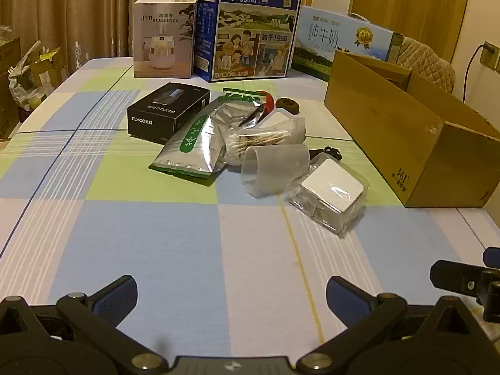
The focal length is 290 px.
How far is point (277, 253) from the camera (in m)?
0.260
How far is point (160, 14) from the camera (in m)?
0.489
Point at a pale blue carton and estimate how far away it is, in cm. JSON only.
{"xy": [345, 40], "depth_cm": 61.4}
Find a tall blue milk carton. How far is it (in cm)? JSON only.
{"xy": [250, 25], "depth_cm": 53.4}
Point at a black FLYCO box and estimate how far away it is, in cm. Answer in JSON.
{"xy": [168, 112], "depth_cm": 36.9}
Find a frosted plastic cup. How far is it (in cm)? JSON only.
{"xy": [273, 170], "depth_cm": 30.4}
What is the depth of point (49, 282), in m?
0.204
